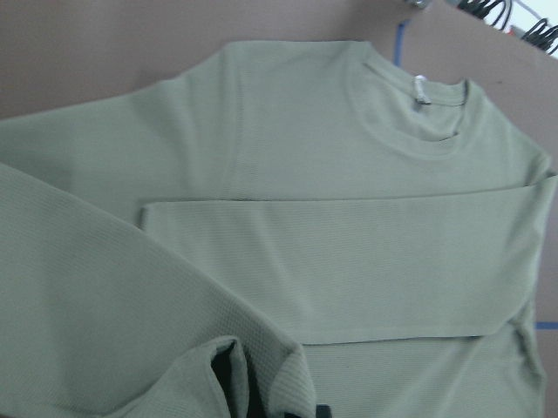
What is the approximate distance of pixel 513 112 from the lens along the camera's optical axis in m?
0.57

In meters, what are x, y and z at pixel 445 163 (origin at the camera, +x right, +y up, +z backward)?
(0.203, 0.059, -0.494)

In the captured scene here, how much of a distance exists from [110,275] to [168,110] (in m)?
0.16

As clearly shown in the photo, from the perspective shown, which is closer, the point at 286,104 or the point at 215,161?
the point at 215,161

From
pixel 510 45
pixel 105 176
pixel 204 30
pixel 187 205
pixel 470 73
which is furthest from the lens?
pixel 510 45

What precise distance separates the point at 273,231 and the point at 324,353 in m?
0.13

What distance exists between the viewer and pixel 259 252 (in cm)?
36.9

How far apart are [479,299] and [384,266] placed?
151 mm

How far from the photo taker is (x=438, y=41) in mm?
509

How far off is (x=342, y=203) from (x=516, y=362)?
32.7 centimetres

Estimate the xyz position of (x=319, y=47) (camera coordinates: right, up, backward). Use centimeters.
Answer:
(4.2, 17.2, -42.6)

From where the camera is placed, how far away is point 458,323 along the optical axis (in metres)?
0.47

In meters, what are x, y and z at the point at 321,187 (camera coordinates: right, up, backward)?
(0.042, 0.024, -0.408)

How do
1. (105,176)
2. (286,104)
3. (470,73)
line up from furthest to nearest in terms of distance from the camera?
(470,73), (286,104), (105,176)

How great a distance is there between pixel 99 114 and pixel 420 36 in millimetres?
386

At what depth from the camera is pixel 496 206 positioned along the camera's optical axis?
528 mm

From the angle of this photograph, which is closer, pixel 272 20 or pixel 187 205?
pixel 187 205

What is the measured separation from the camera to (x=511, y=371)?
50.9cm

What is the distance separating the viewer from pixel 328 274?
0.40m

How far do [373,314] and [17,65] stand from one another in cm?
38.1

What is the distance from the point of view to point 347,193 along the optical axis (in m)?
0.42

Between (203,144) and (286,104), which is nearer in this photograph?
(203,144)

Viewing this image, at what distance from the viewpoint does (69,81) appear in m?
0.32
